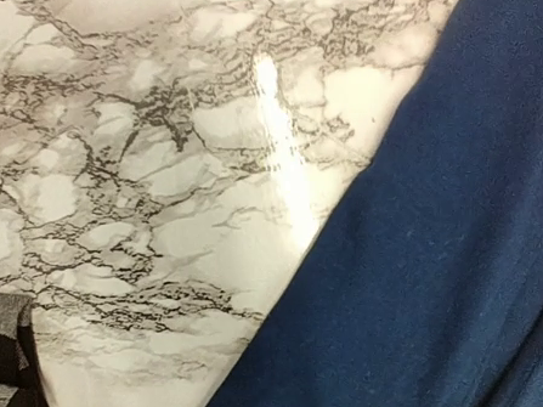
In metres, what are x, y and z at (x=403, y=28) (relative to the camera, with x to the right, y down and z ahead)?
(0.063, -0.084, 0.178)

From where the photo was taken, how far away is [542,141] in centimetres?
17.5

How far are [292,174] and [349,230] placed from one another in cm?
3.4

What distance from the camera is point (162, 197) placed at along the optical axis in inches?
6.71

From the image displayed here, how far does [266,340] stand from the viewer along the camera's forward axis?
0.170m

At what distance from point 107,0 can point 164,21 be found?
33 millimetres

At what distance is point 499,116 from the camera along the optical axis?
17.5cm

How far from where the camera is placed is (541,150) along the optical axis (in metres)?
0.175

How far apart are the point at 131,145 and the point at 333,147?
0.286ft

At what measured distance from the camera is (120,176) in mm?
170

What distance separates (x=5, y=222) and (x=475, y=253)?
0.727 feet

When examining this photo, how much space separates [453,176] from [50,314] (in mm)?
197

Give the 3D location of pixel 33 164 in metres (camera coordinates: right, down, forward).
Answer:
(-0.110, -0.019, 0.167)

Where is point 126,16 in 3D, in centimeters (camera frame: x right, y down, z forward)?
(-6.7, -8.8, 17.0)

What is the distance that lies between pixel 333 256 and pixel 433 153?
65mm

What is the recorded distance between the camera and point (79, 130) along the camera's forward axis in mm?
169

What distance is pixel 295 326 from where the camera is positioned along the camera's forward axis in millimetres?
171

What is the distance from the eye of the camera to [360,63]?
17.6 centimetres
